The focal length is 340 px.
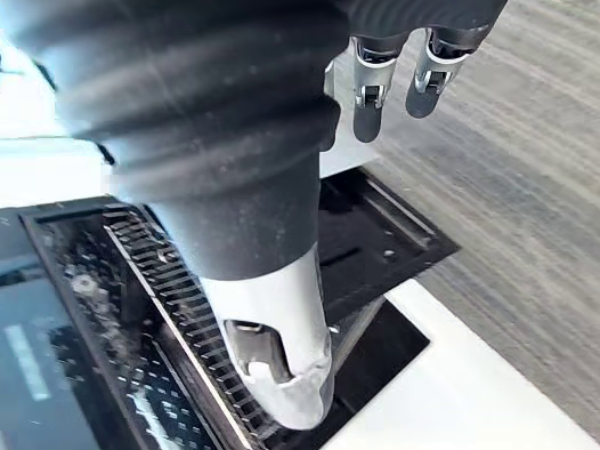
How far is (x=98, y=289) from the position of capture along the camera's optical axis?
0.535 m

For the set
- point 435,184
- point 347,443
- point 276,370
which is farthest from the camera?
point 435,184

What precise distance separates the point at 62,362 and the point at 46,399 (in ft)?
0.164

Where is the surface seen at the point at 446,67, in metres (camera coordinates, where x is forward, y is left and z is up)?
(0.151, -0.063, 0.068)

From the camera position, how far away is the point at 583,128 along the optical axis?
0.517 metres

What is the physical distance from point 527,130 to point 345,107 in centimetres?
38.2

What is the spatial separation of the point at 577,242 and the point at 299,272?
2.118 feet

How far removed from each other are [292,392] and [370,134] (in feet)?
0.551

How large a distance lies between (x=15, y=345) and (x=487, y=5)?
1.796ft

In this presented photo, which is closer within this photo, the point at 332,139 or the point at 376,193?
the point at 332,139

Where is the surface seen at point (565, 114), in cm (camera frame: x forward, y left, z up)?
(52.9, -40.7, 16.9)

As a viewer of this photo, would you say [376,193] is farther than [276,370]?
Yes

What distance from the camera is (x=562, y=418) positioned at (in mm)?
625

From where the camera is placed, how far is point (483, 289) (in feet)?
2.120

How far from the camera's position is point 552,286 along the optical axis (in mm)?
574

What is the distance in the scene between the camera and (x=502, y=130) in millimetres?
590

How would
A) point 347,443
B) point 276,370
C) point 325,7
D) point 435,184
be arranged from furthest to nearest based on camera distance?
1. point 435,184
2. point 347,443
3. point 276,370
4. point 325,7

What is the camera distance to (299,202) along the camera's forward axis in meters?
0.068

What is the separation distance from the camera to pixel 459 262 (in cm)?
66.9

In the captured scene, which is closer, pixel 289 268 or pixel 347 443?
pixel 289 268

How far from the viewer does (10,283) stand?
0.469 m

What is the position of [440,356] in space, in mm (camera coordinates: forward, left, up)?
(711, -300, -280)

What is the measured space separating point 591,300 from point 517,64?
1.308 ft
